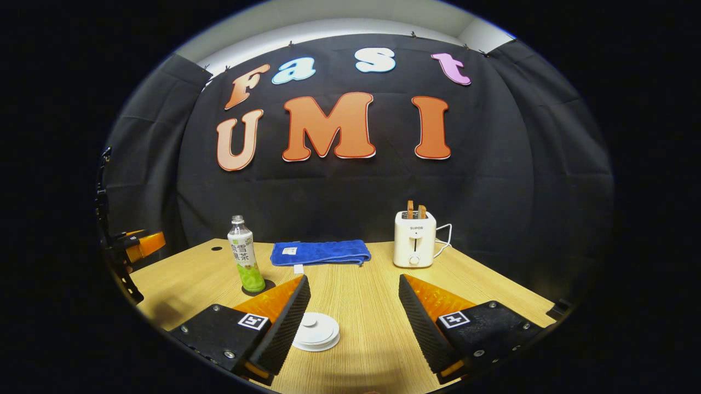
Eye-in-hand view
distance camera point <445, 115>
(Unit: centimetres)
67.0 cm.
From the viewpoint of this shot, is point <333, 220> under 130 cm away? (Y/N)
Y.
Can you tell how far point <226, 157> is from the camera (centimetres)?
66.3 cm.
